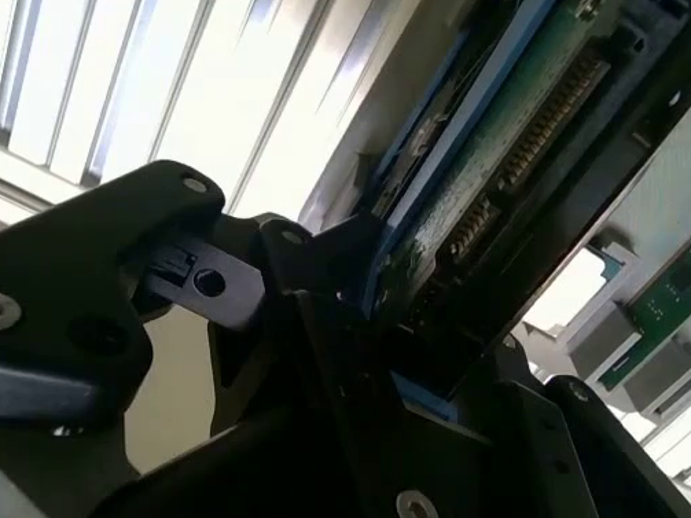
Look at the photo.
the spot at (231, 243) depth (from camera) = 112 mm.
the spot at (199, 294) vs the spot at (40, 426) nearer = The spot at (40, 426).
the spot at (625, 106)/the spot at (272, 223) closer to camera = The spot at (625, 106).
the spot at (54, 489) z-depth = 62 mm.
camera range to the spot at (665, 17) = 89 mm.
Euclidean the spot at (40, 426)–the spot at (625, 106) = 102 mm.
